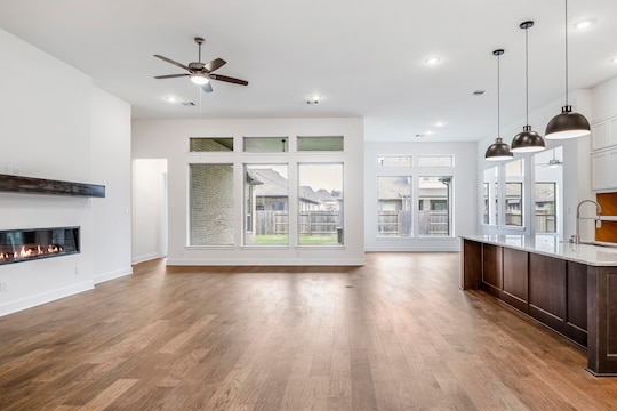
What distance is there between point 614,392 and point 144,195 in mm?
9581

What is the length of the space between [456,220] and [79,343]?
9852mm

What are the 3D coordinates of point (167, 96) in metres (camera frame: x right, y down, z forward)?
(-2.61, -2.03, 6.68)

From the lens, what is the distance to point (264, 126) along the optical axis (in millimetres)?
8167

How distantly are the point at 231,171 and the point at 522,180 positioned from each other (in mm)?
6945

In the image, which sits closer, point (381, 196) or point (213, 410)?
point (213, 410)

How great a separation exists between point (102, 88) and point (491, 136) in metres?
9.27

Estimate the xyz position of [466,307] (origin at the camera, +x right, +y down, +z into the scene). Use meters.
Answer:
(2.01, 1.30, 4.42)

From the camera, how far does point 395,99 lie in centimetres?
673

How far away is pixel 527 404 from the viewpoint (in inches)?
85.7

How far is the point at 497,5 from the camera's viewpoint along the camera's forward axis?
355 cm

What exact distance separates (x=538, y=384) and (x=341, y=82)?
192 inches

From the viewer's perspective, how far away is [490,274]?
16.7ft

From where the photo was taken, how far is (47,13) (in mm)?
3946

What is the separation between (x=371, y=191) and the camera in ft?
35.4

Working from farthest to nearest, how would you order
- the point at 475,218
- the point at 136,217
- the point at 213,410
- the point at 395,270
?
1. the point at 475,218
2. the point at 136,217
3. the point at 395,270
4. the point at 213,410

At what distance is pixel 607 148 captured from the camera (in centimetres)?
570

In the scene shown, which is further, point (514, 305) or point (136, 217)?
point (136, 217)

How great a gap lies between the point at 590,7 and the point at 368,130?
5.86 metres

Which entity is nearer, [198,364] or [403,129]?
[198,364]

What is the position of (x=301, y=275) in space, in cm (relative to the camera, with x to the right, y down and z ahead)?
(-13, 134, 677)

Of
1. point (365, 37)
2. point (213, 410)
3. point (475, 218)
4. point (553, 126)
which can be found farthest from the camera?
point (475, 218)

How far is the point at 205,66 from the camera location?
4397mm
